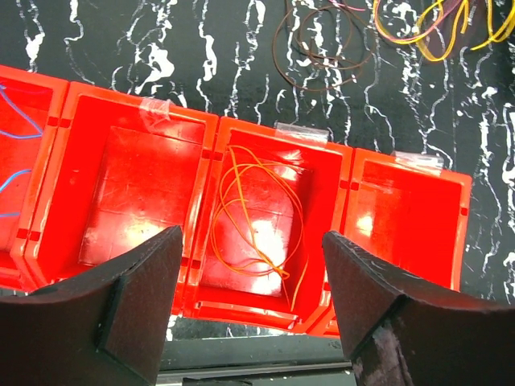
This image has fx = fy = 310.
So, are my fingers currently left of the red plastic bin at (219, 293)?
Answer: No
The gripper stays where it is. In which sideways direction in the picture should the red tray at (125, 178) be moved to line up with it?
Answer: Right
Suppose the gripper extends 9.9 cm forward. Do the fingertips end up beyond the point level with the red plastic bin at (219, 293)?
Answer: Yes
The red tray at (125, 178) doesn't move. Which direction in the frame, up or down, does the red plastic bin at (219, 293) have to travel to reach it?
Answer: Up
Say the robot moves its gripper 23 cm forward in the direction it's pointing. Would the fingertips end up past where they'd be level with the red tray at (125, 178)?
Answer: Yes
